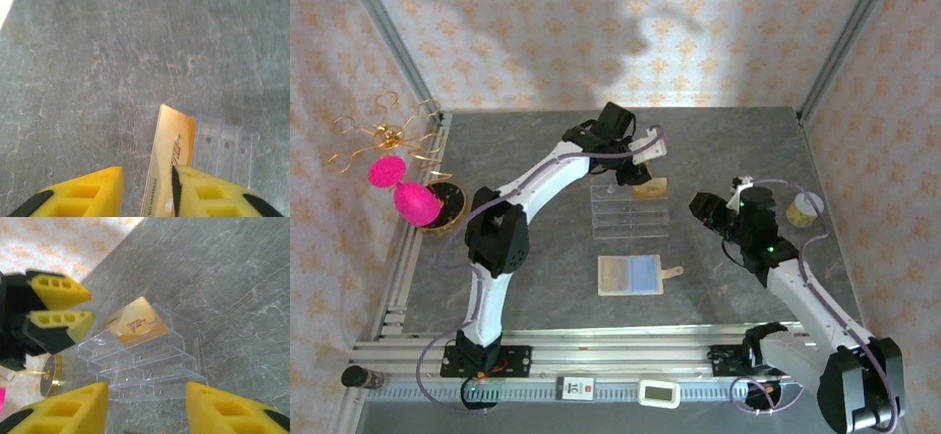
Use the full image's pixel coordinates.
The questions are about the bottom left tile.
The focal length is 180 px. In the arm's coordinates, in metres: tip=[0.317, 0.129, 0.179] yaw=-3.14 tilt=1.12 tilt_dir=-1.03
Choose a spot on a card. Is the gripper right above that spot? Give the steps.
Card: pixel (133, 325)
Where the gripper would land: (254, 397)
Gap right in the image ≈ -0.106 m
Gap up in the image ≈ 0.094 m
Image right, in the arm's axes = (cos(yaw), sin(yaw)) = (cos(-3.14), sin(-3.14)) = (-1.000, -0.002)
Image up, in the arm's axes = (-sin(yaw), cos(yaw)) = (0.002, -1.000)
Move = gap right × image right + gap up × image up = -0.106 × (-1.000, -0.002) + 0.094 × (0.002, -1.000) = (0.106, -0.094) m
New position = tip + move = (0.317, 0.129) + (0.106, -0.094) = (0.423, 0.035) m
Distance to move = √(0.106² + (-0.094)²) = 0.142 m
Lined up (within 0.02 m)? 0.142 ≥ 0.02, so no
